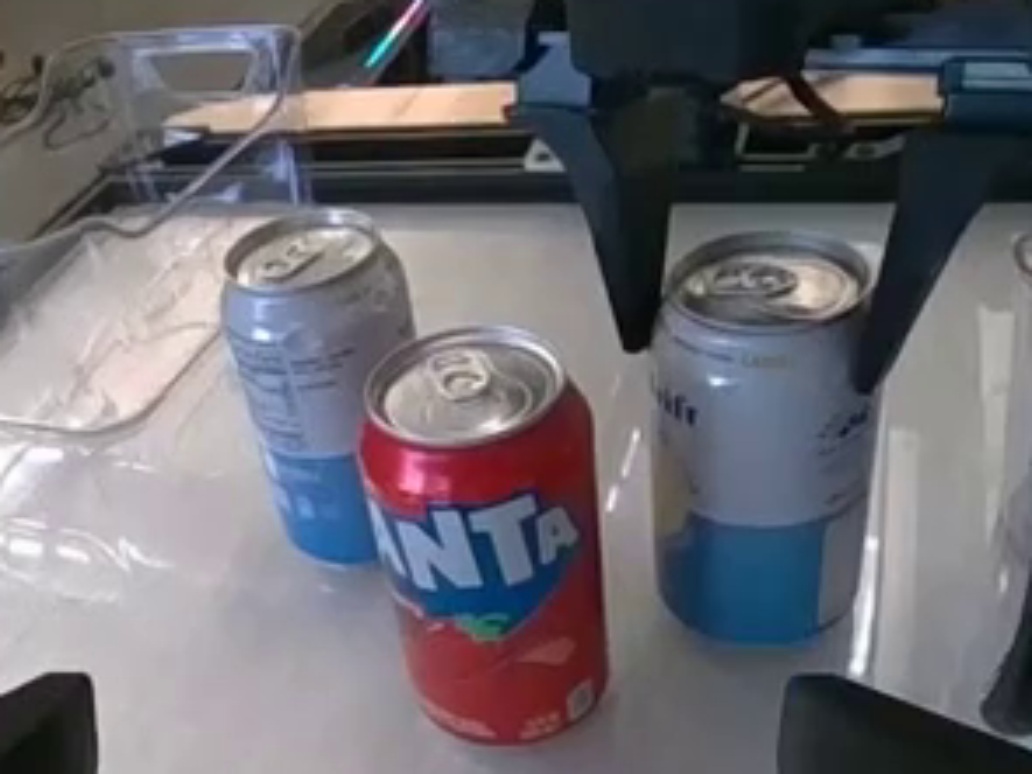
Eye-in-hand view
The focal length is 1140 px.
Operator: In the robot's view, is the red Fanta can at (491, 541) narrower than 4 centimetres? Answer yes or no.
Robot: No
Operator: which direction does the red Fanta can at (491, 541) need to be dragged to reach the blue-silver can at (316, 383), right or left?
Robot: Left
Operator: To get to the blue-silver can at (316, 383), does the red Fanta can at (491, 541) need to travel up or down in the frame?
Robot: Up
